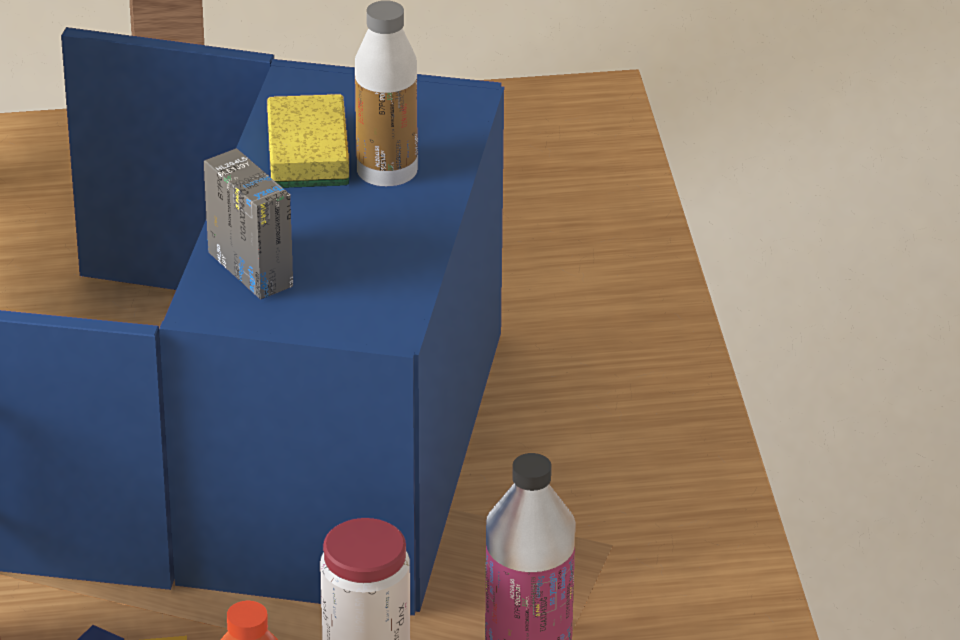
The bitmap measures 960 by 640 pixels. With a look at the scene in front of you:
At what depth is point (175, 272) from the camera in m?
3.161

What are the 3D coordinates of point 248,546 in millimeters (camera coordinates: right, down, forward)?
(-187, 183, 2813)

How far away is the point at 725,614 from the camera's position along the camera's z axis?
9.285 ft

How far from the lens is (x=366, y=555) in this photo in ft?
8.737

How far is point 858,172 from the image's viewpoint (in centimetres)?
474.7

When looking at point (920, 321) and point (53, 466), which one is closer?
point (53, 466)

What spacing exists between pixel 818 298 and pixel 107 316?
5.165ft

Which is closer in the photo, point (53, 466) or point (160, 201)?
point (53, 466)

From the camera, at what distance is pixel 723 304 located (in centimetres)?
450.5

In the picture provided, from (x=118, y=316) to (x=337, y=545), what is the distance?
0.551m

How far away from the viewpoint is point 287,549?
2.807 metres

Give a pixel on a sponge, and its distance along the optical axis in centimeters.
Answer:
(308,141), 285.4 centimeters

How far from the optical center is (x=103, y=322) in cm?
270.1

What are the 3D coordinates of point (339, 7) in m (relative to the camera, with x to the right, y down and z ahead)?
(-0.205, -0.456, 5.077)

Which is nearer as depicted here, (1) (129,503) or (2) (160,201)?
(1) (129,503)

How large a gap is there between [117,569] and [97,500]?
0.073 meters

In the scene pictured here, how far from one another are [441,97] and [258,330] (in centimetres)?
35.7

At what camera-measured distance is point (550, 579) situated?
270.3 centimetres
